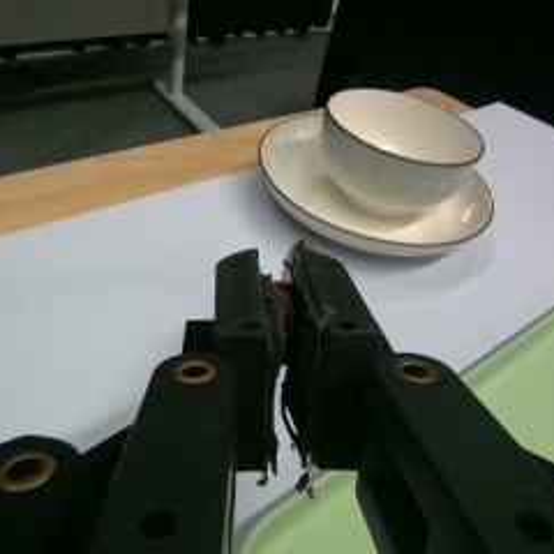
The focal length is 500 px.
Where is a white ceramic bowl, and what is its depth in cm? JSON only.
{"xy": [414, 160], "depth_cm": 31.7}
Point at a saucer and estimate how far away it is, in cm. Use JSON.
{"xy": [446, 225], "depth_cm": 36.9}
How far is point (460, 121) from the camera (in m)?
0.38
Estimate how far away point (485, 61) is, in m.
1.09
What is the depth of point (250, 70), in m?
2.26
